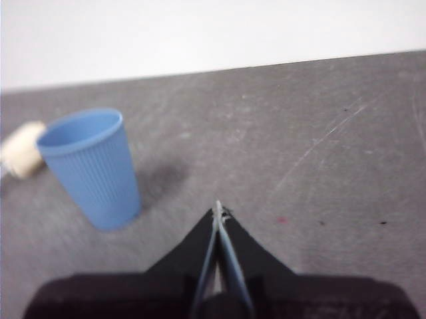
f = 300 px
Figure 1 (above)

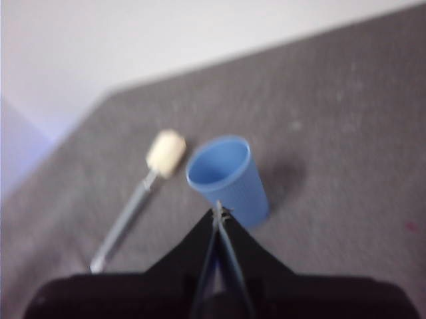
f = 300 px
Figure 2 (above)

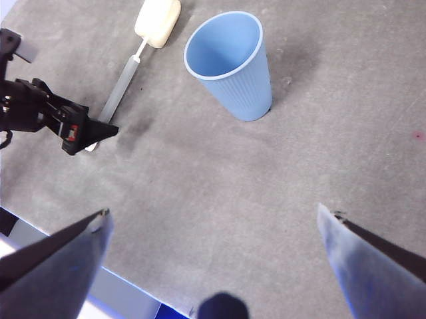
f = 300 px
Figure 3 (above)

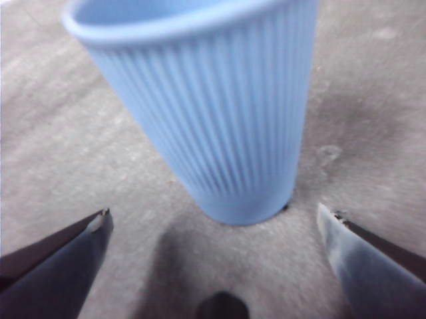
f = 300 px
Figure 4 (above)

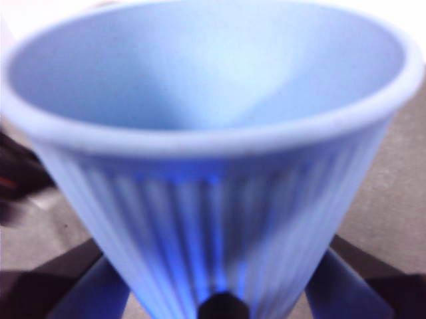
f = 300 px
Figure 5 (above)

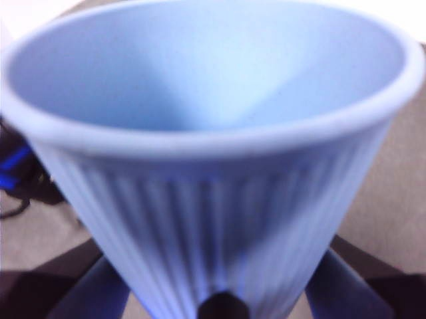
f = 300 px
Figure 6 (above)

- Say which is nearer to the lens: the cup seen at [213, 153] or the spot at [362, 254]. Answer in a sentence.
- The nearer to the camera, of the cup seen at [213, 153] and the spot at [362, 254], is the cup seen at [213, 153].
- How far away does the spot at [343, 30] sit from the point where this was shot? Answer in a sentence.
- Relative to the camera, the spot at [343, 30] sits at a depth of 8.4 centimeters.
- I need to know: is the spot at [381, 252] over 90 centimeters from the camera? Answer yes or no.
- no
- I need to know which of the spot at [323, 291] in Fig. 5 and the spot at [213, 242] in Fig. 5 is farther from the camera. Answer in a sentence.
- Checking the spot at [323, 291] in Fig. 5 against the spot at [213, 242] in Fig. 5, the farther from the camera turns out to be the spot at [323, 291] in Fig. 5.
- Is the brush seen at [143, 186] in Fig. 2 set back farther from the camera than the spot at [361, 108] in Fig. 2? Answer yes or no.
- yes
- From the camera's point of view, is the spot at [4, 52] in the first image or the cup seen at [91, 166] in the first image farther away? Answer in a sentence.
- Comparing how far the cup seen at [91, 166] in the first image and the spot at [4, 52] in the first image are from the camera, the farther is the spot at [4, 52] in the first image.
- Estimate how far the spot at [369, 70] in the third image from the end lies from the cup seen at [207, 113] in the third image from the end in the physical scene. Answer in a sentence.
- Measured in 3D, the distance from the cup seen at [207, 113] in the third image from the end to the spot at [369, 70] in the third image from the end is 18.0 centimeters.
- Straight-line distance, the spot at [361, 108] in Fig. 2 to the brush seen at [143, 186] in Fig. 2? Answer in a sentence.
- distance from the spot at [361, 108] in Fig. 2 to the brush seen at [143, 186] in Fig. 2 is roughly 39.4 centimeters
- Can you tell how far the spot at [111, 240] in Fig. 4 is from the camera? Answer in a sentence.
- The depth of the spot at [111, 240] in Fig. 4 is 16.3 centimeters.
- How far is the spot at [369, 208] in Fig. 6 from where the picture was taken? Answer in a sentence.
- The distance from the camera to the spot at [369, 208] in Fig. 6 is 42.1 centimeters.
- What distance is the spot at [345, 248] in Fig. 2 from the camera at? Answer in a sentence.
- The distance between the lens and the spot at [345, 248] in Fig. 2 is 32.7 centimeters.
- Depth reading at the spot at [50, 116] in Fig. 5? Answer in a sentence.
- The camera sees the spot at [50, 116] in Fig. 5 at a depth of 5.3 centimeters.
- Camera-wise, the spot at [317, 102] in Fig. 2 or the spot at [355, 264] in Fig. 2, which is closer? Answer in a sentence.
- The spot at [317, 102] in Fig. 2 and the spot at [355, 264] in Fig. 2 differ in depth, and the closer of them is the spot at [355, 264] in Fig. 2.
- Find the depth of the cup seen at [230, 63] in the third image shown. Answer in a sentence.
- The cup seen at [230, 63] in the third image shown has a depth from the camera of 36.5 centimeters.
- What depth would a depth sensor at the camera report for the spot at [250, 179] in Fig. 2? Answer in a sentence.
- From where the picture was taken, the spot at [250, 179] in Fig. 2 is about 34.0 centimeters away.
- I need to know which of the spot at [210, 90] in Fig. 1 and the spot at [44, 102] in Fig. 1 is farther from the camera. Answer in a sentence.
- Ranking the spot at [210, 90] in Fig. 1 and the spot at [44, 102] in Fig. 1 by depth, the farther comes out as the spot at [44, 102] in Fig. 1.
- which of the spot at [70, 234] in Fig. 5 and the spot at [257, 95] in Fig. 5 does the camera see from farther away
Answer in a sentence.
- Looking at the spot at [70, 234] in Fig. 5 and the spot at [257, 95] in Fig. 5, the one further back is the spot at [70, 234] in Fig. 5.
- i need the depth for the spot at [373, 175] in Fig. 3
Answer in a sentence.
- From the look of it, the spot at [373, 175] in Fig. 3 is 30.3 centimeters from the camera.
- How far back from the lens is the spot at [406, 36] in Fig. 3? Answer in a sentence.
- The camera's distance to the spot at [406, 36] in Fig. 3 comes out to 34.4 centimeters.
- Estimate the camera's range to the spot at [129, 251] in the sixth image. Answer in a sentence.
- From where the picture was taken, the spot at [129, 251] in the sixth image is about 6.4 centimeters away.
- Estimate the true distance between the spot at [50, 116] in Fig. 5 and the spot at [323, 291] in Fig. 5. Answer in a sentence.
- A string stretched from the spot at [50, 116] in Fig. 5 to the spot at [323, 291] in Fig. 5 would measure 9.2 centimeters.
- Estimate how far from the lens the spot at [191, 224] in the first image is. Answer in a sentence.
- The range from the camera to the spot at [191, 224] in the first image is 31.2 centimeters.
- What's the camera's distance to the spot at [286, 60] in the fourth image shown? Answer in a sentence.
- The distance between the lens and the spot at [286, 60] in the fourth image shown is 8.5 centimeters.
